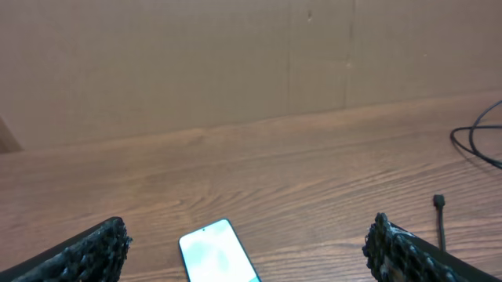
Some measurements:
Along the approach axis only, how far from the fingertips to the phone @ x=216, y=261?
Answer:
The phone @ x=216, y=261 is 14.8 cm ahead.
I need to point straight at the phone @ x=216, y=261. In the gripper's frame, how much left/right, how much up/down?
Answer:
Move the gripper 4.3 cm to the left and 20.2 cm down.
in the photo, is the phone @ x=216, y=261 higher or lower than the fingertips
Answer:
The phone @ x=216, y=261 is lower in the photo.
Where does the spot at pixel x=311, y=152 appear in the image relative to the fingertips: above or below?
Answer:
The spot at pixel x=311, y=152 appears above the fingertips in the image.
